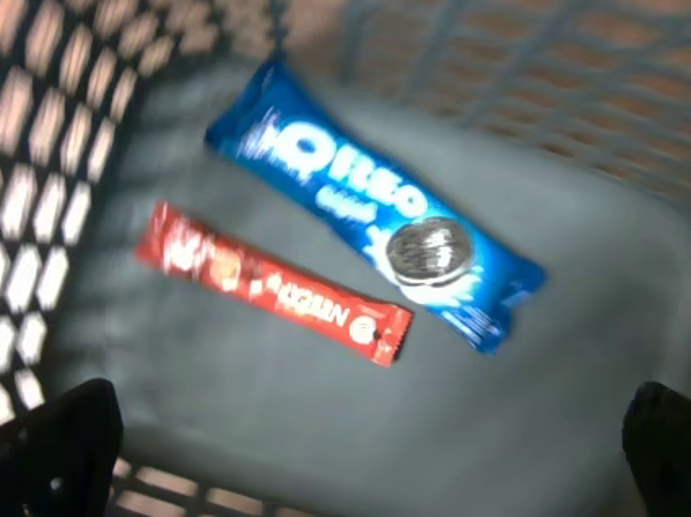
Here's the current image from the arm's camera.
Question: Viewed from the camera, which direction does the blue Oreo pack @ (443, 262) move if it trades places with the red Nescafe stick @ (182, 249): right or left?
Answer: Left

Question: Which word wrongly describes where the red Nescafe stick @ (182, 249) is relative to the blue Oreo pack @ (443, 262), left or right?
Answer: Right

